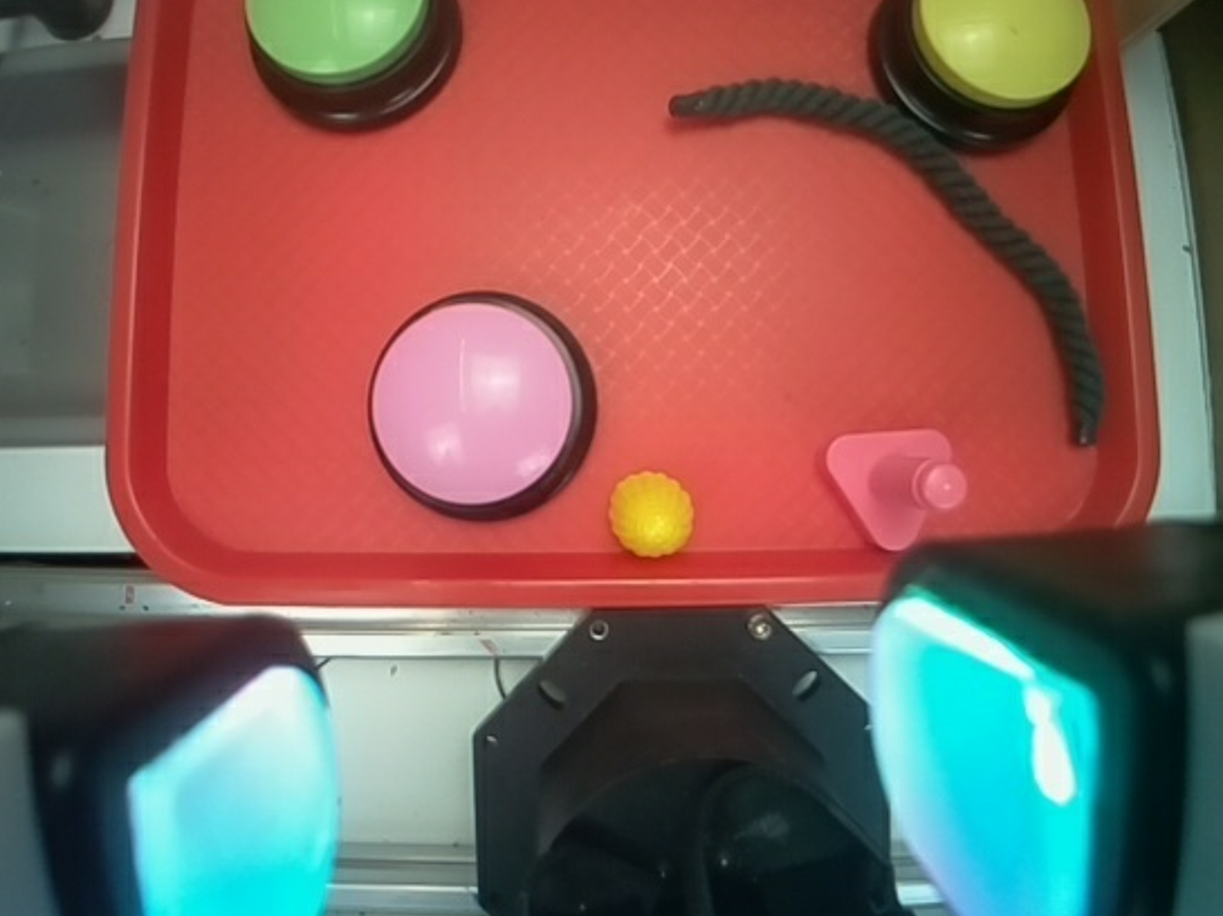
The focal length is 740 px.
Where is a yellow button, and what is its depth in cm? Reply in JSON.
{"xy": [1001, 14], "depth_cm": 26.8}
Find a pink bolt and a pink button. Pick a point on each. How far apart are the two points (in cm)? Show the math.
Pink bolt: at (900, 481), depth ≈ 27.1 cm
Pink button: at (474, 400), depth ≈ 25.5 cm
Gap in the image plane ≈ 15.6 cm
Depth gap = 27.1 - 25.5 = 1.6 cm
Straight-line distance = √(gap in the image plane² + depth gap²) = √(15.6² + 1.6²) = 15.7 cm
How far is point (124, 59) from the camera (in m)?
0.305
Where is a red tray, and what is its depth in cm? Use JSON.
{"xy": [180, 292], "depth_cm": 29.1}
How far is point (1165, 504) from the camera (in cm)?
29.5
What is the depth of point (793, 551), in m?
0.286
